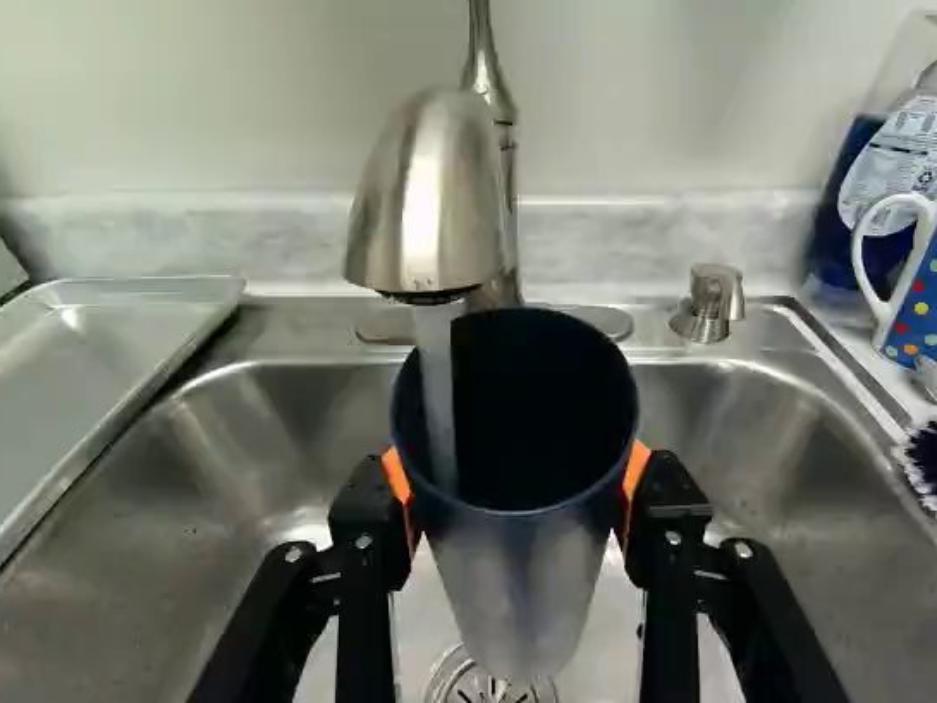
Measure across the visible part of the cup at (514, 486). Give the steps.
Physical size ~ 15.7 cm
Edges: (514, 308), (514, 679)
Size in pixels = 679 - 308 = 371 px
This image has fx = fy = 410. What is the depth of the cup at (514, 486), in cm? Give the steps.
Depth = focal length * physical size / size in pixels = 410 * 15.7 / 371 = 17.4 cm
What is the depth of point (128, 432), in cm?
28.9
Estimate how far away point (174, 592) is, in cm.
32.3
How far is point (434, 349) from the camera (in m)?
0.14
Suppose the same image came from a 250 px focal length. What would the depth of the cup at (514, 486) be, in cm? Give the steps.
Depth = focal length * physical size / size in pixels = 250 * 15.7 / 371 = 10.6 cm
